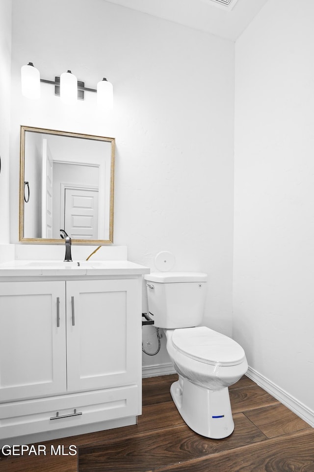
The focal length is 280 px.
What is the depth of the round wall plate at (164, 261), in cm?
200.4
